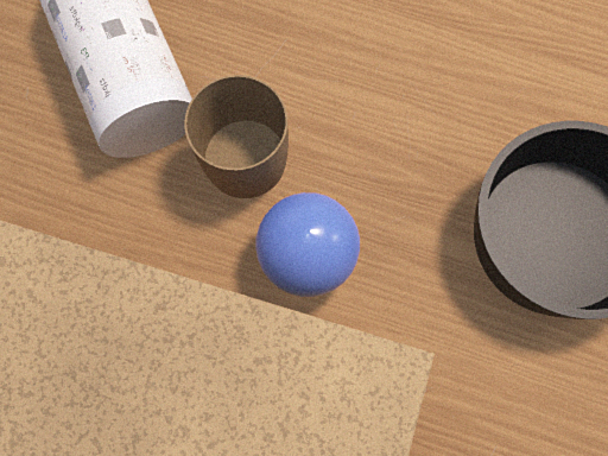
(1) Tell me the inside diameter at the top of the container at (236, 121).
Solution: 2.2 inches
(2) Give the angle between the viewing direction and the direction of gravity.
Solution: 15°
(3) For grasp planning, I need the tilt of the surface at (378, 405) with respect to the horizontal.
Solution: 0°
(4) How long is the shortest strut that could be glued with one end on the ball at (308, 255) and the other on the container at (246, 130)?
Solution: 0.6 inches
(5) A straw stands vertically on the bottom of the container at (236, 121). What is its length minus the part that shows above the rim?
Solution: 2.2 inches
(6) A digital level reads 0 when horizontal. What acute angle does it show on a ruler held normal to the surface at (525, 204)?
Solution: 90°
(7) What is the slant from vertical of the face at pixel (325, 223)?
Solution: 68°
